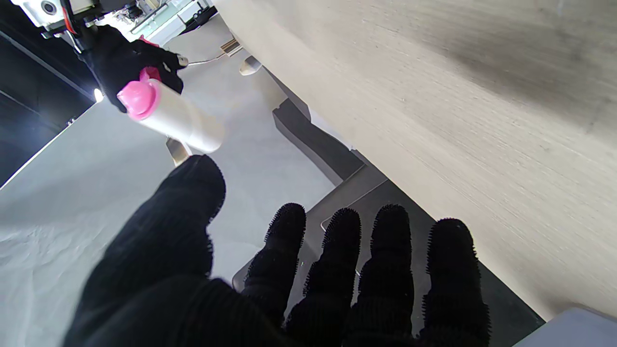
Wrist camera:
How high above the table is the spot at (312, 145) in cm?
Approx. 4.0 centimeters.

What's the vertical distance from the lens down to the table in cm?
Approx. 12.8 centimeters.

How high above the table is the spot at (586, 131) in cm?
Approx. 0.0 centimeters.

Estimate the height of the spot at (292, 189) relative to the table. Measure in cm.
Approx. 14.8 centimeters.

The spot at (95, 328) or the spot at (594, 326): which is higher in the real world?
The spot at (95, 328).

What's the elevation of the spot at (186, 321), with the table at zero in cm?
Approx. 16.0 centimeters.

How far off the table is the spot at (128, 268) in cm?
Approx. 16.8 centimeters.

